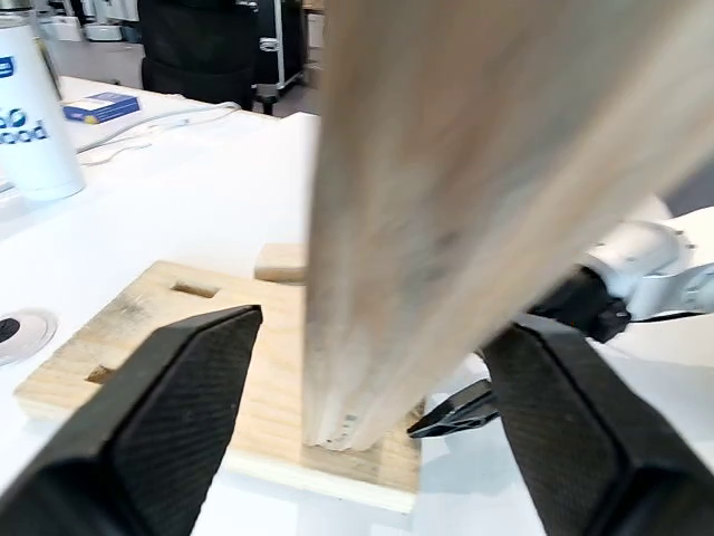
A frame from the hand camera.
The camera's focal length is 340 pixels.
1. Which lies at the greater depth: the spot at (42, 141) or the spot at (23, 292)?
the spot at (42, 141)
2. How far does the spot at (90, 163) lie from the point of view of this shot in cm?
Somewhere near 45.9 cm.
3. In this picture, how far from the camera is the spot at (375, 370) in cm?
Around 9.5 cm.
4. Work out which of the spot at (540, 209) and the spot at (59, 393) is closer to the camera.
The spot at (540, 209) is in front.
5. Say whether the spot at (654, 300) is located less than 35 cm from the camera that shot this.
yes
